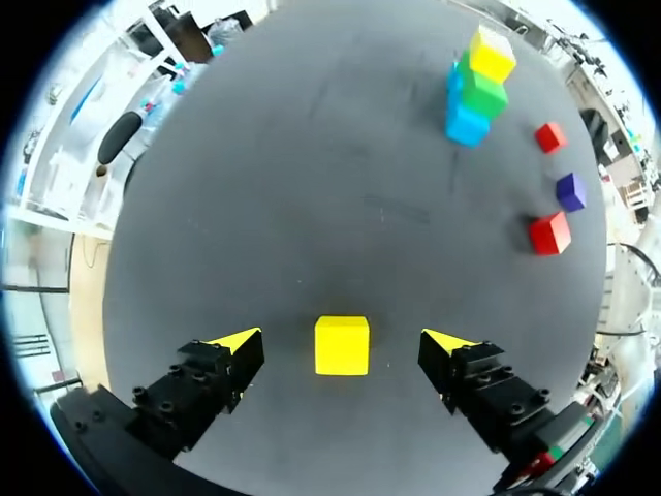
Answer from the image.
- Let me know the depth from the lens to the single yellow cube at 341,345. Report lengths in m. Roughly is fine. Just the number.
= 0.11
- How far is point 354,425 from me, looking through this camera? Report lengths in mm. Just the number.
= 132
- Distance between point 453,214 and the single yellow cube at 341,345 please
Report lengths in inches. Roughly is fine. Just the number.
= 5
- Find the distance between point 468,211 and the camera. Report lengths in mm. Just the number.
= 147
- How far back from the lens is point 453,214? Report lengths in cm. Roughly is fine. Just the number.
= 15
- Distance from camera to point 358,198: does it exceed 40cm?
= No.
